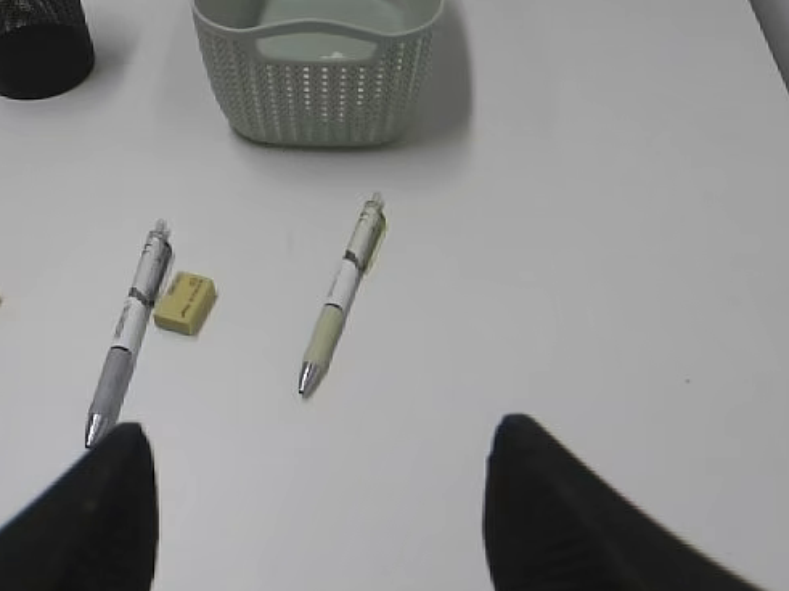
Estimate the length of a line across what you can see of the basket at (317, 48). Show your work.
Real size ≈ 13.1 cm
Opposite edges: (203, 53), (431, 53)
Apparent size = 431 - 203 = 228 px
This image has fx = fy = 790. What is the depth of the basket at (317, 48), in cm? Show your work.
Depth = focal length * real size / apparent size = 790 * 13.1 / 228 = 45.4 cm
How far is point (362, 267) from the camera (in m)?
0.437
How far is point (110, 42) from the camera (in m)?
0.568
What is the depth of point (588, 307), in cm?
42.5
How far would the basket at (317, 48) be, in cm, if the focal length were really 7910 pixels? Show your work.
Depth = focal length * real size / apparent size = 7910 * 13.1 / 228 = 454.5 cm
